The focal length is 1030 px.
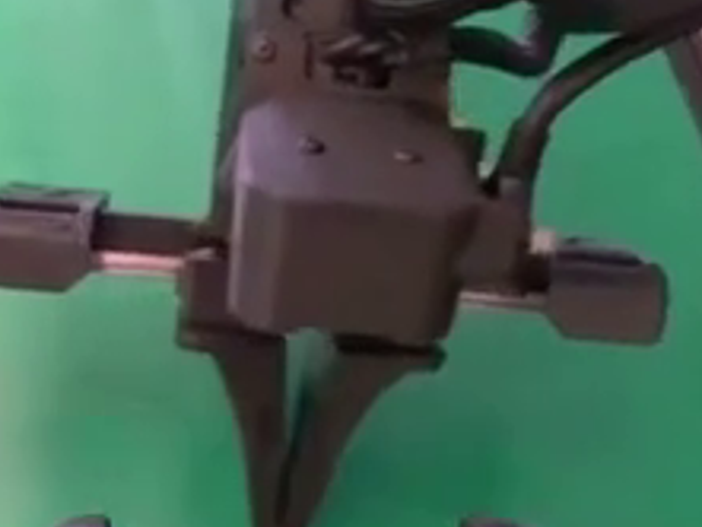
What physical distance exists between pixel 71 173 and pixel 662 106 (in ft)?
0.790

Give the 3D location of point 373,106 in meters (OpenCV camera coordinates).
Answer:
(0.004, -0.037, 0.254)

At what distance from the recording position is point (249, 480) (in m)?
0.290

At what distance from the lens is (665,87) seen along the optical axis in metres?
0.459

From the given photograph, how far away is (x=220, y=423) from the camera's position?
1.077 ft

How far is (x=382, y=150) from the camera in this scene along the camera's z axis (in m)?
0.235

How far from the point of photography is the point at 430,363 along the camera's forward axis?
280mm

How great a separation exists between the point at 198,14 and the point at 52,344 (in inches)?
6.82

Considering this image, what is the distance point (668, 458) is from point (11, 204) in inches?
8.86

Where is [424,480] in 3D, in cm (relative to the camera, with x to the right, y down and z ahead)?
(2.3, 6.9, 32.9)

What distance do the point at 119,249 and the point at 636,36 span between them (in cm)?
12.8

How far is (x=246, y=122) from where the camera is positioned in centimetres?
23.8

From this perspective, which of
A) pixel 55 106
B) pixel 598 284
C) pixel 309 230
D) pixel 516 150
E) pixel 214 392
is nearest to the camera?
pixel 309 230

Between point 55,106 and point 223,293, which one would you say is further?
point 55,106

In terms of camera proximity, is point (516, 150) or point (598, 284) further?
point (598, 284)

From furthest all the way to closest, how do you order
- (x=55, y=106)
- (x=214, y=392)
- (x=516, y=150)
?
(x=55, y=106)
(x=214, y=392)
(x=516, y=150)

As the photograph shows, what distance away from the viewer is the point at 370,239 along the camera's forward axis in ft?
0.709

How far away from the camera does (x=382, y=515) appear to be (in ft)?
1.046

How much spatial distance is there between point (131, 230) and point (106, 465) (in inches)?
3.46

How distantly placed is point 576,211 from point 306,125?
0.193m

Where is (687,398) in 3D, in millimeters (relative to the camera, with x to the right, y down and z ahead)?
(112, 47, 366)

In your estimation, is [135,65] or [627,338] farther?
[135,65]

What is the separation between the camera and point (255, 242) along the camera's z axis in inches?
8.52
